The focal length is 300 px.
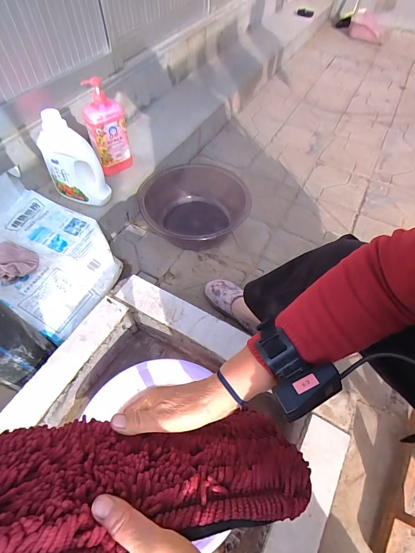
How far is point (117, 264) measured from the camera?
0.908m

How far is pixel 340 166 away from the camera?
1.329 metres

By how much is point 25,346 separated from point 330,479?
65.5cm

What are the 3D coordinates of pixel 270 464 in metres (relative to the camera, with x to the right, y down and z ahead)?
(0.068, 0.203, 0.320)

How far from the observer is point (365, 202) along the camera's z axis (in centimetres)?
119.1

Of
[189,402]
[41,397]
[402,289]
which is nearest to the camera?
[402,289]

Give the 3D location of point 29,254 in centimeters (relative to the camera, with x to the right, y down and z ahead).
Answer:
(-47.8, -6.0, 79.7)

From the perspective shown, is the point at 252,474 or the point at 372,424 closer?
the point at 252,474

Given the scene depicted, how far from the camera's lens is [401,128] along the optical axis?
1555 mm

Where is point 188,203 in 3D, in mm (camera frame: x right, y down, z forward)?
(-72, -276, 1121)

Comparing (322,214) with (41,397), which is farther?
(322,214)

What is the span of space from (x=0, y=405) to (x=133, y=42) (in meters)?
1.235

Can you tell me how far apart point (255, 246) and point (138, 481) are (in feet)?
2.779

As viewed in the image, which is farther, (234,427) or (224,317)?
(224,317)

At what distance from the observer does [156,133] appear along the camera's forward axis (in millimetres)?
1220

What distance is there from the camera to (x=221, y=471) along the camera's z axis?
0.304m

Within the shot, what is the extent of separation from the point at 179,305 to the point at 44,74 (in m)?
0.791

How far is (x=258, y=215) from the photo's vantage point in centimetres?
112.0

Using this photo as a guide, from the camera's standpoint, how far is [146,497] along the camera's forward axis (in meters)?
0.273

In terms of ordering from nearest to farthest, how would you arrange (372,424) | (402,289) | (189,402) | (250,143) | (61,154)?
(402,289)
(189,402)
(372,424)
(61,154)
(250,143)

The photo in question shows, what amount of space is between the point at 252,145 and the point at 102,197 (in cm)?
80.2

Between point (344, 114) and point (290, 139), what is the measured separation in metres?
0.443

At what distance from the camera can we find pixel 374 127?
1.533 meters
